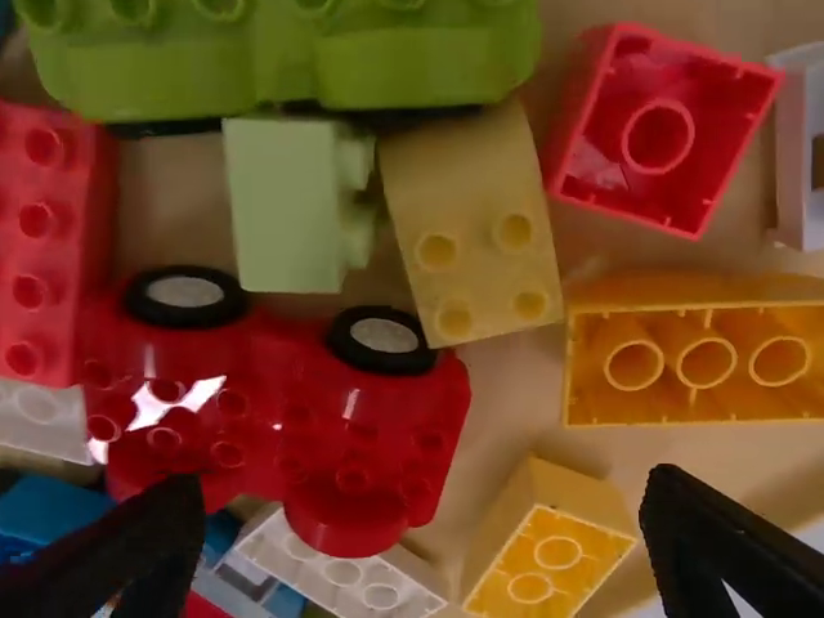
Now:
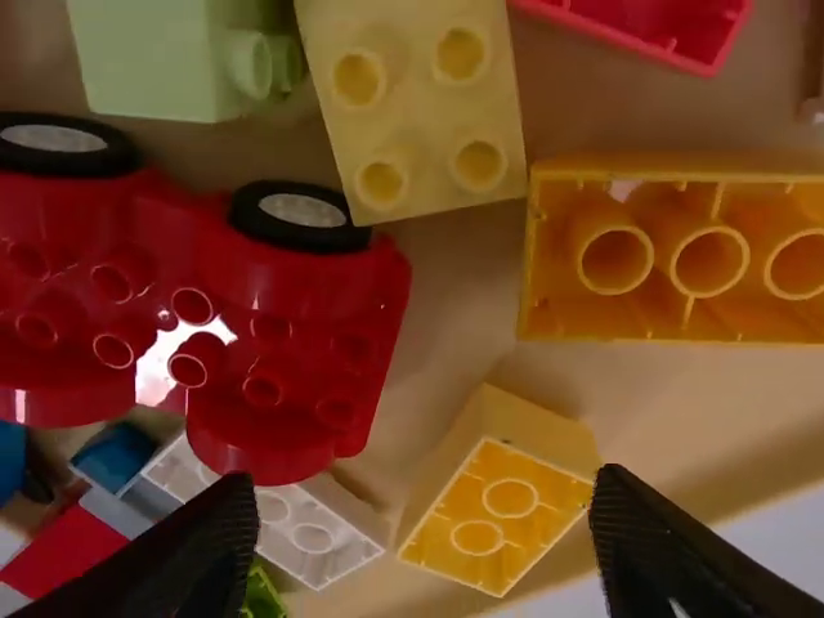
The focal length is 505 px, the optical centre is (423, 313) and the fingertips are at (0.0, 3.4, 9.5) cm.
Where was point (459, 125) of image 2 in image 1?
[513, 280]
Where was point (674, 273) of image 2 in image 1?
[679, 372]
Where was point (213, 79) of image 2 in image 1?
[337, 266]
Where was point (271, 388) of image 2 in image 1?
[360, 477]
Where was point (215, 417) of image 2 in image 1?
[314, 504]
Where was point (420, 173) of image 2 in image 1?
[483, 312]
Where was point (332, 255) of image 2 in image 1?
[413, 375]
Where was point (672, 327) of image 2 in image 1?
[682, 409]
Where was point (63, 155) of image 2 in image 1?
[196, 309]
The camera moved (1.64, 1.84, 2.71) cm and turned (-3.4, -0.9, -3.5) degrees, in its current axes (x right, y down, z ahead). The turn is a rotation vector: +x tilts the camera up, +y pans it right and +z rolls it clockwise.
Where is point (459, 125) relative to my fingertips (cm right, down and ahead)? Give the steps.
Match in image 1: (513, 280)
Lens distortion: small
Without the rotation = (513, 280) rotated by (3.4, 0.9, 3.5) degrees = (524, 255)
Shift in y = 255 - 125 = 130 px
Pixels from centre = 255 - 313 = -58 px
Depth = (focal length * move down - pixels from centre * move ahead) / shift = (505 * 1.84 - (-58) * 2.71) / 130 = (929.2 - (-157.18)) / 130 = 1086.38 / 130 = 8.4 cm
Right of the camera = (x - centre x) * depth / focal length = (459 - 423) * 8.4 / 505 = 0.6 cm
Down from the camera = (y - centre y) * depth / focal length = (125 - 313) * 8.4 / 505 = -3.1 cm
From the fingertips = (right, down, depth) - fingertips = (0.6, -3.1, 8.4) - (0.0, 3.4, 9.5) = (0.6, -6.5, -1.1) cm
Between the fingers? no
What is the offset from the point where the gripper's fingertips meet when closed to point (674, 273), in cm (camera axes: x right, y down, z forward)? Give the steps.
Match in image 1: (679, 372)
Lens distortion: small
Without the rotation = (679, 372) rotated by (3.4, 0.9, 3.5) degrees = (684, 358)
Shift in y = 358 - 273 = 85 px
Pixels from centre = 358 - 313 = 45 px
Depth = (focal length * move down - pixels from centre * move ahead) / shift = (505 * 1.84 - 45 * 2.71) / 85 = (929.2 - 121.95) / 85 = 807.25 / 85 = 9.5 cm
Right of the camera = (x - centre x) * depth / focal length = (674 - 423) * 9.5 / 505 = 4.7 cm
Down from the camera = (y - centre y) * depth / focal length = (273 - 313) * 9.5 / 505 = -0.8 cm
From the fingertips = (right, down, depth) - fingertips = (4.7, -0.8, 9.5) - (0.0, 3.4, 9.5) = (4.7, -4.2, 0.0) cm
Between the fingers? no
